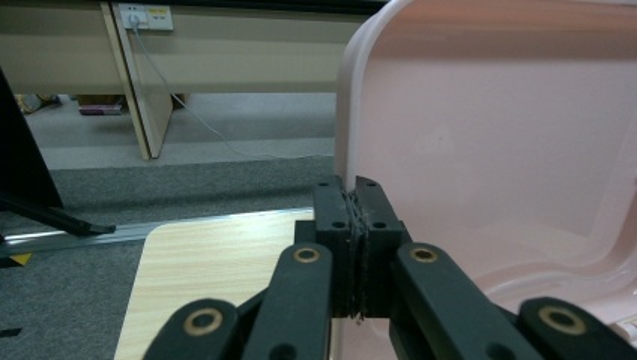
distance from camera to the white wall socket at (147, 15)? Give it in millimetres. 1185
distance from camera to the spot at pixel (200, 189)? Give it in millimetres. 1412
distance from camera to the spot at pixel (287, 285)? Give it in millimetres. 62
distance from camera to the spot at pixel (102, 243)? Give it in millimetres. 1132
distance from camera to the spot at pixel (473, 188)? Give it in millimetres. 184
distance from camera to the spot at pixel (81, 99)? Give it in millimetres. 1827
depth from camera for the spot at pixel (292, 75)
Give it in millimetres. 1454
